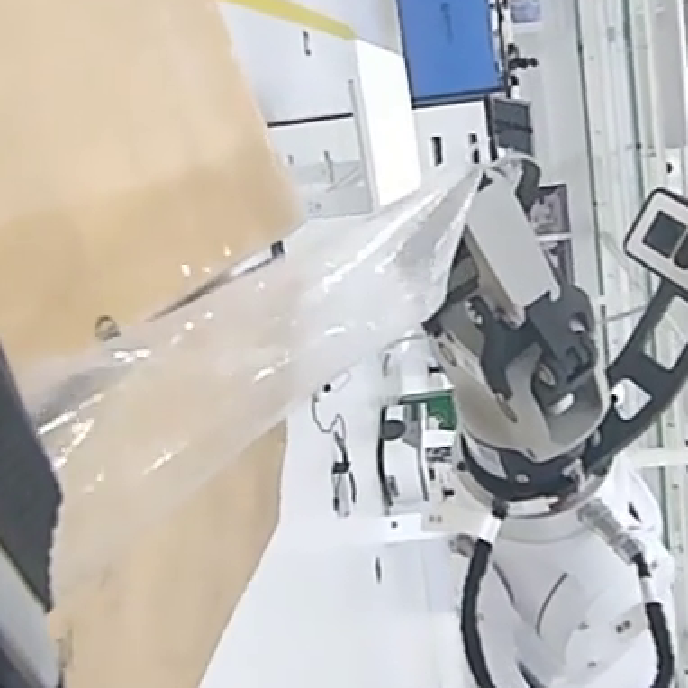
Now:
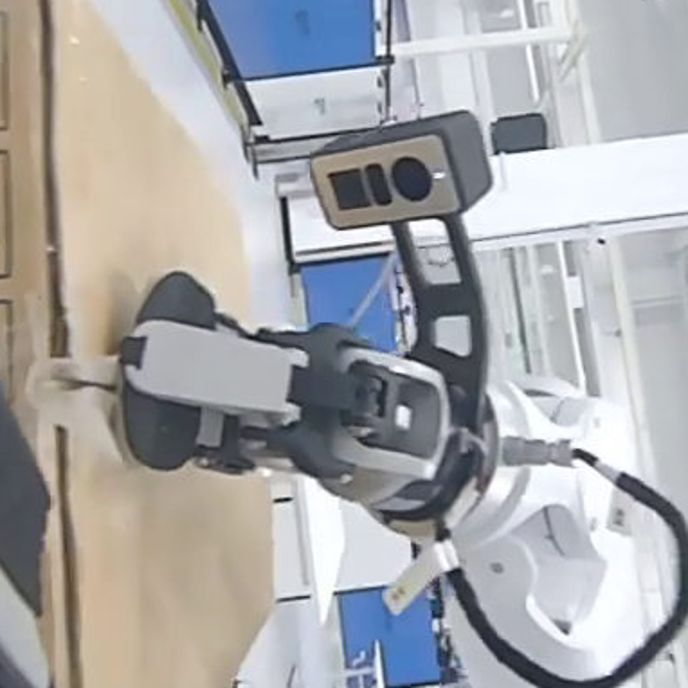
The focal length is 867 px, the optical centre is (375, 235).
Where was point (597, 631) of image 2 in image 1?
out of view
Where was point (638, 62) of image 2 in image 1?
out of view
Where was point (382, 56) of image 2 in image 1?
out of view
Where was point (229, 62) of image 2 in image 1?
out of view
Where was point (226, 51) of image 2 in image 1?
out of view
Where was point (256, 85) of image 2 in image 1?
out of view
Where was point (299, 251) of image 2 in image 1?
out of view
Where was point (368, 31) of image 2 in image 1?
out of view
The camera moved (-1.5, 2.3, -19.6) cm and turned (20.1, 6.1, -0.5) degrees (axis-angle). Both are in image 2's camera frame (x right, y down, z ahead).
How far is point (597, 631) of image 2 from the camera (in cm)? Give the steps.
Same point in image 1: out of view, so can't triangulate
Estimated depth ≈ 34.5 cm
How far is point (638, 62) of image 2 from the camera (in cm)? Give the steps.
Same point in image 1: out of view, so can't triangulate
Estimated depth ≈ 661.9 cm
